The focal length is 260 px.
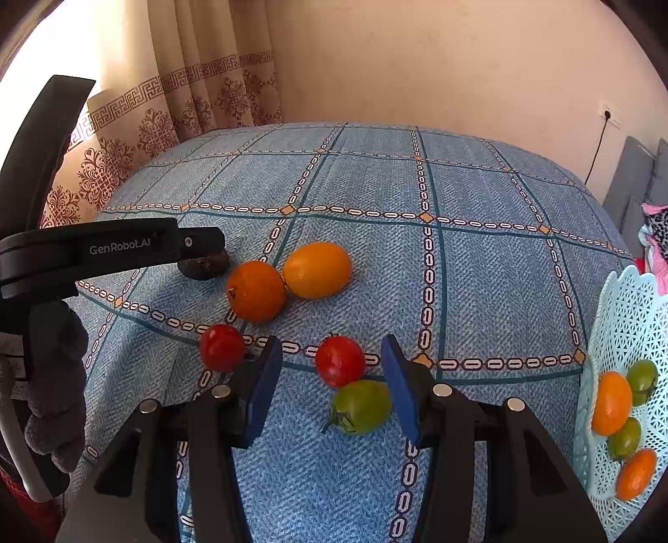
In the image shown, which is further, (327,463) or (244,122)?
(244,122)

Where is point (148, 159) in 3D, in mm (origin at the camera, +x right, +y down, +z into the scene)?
(-434, -275, 448)

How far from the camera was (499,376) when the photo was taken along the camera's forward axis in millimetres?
120

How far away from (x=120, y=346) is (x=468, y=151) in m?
0.461

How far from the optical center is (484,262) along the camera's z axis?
0.175 metres

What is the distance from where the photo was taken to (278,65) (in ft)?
2.549

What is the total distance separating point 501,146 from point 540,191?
150 mm

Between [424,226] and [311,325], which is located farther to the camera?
[424,226]

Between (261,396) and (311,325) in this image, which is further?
(311,325)

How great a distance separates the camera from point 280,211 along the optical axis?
232 millimetres

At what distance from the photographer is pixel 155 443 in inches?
1.88

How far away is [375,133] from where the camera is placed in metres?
0.353

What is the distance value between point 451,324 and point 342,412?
8.9cm

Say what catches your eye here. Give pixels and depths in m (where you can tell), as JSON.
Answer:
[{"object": "green tomato", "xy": [361, 405], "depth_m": 0.102}, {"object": "red tomato", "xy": [340, 361], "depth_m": 0.120}, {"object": "yellow-orange fruit", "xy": [317, 270], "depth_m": 0.152}, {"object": "patterned curtain", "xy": [201, 105], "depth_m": 0.501}, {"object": "pale blue lattice basket", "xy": [626, 318]}]

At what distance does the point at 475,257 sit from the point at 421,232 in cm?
4.9

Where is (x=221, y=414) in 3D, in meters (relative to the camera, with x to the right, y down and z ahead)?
(-0.035, 0.044, 0.067)

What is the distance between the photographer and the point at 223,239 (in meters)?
0.165

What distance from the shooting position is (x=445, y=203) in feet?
0.717
